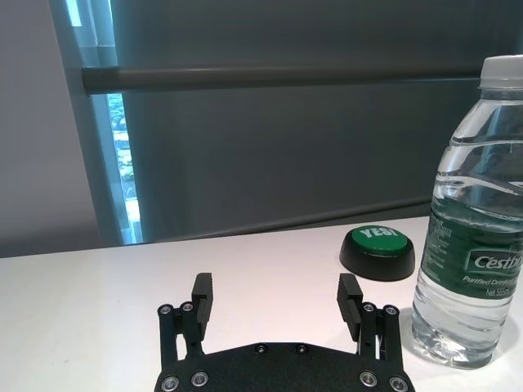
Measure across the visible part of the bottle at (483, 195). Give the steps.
Physical size ≈ 22.3 cm
Opposite edges: (452, 366), (509, 55)
Apparent size = √((509 - 452)² + (366 - 55)²) = 316 px
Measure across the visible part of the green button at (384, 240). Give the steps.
Physical size ≈ 6.0 cm
Opposite edges: (351, 235), (406, 244)
Apparent size = √((406 - 351)² + (244 - 235)²) = 56 px
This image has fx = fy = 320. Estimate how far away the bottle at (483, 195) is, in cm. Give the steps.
Distance from the camera = focal length · physical size / apparent size = 320 · 22.3 / 316 = 22.6 cm
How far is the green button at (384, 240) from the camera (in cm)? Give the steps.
Distance from the camera = focal length · physical size / apparent size = 320 · 6.0 / 56 = 34.3 cm
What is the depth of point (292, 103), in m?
0.842
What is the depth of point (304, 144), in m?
0.886
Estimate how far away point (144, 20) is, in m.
0.694
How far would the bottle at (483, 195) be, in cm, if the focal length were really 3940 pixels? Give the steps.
Distance from the camera = focal length · physical size / apparent size = 3940 · 22.3 / 316 = 278.0 cm
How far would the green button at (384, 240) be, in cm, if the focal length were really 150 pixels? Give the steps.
Distance from the camera = focal length · physical size / apparent size = 150 · 6.0 / 56 = 16.1 cm
